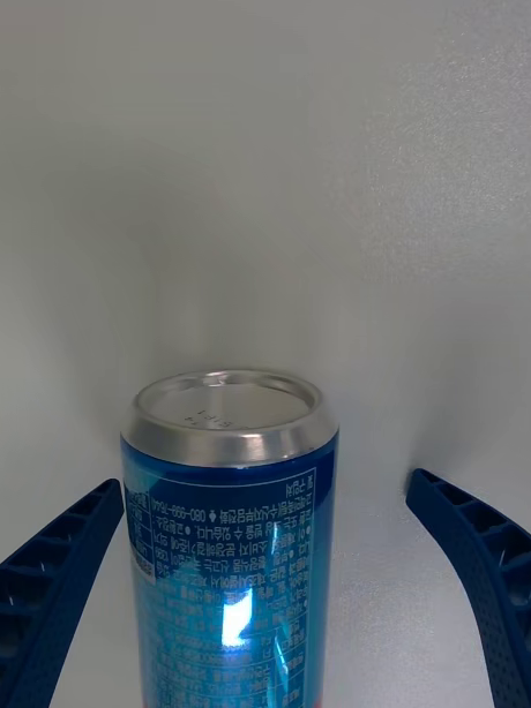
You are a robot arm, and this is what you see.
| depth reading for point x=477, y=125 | 0.11 m |
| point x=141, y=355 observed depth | 0.14 m |
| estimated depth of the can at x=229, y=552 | 0.09 m |
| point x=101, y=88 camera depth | 0.12 m |
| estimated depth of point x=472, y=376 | 0.13 m |
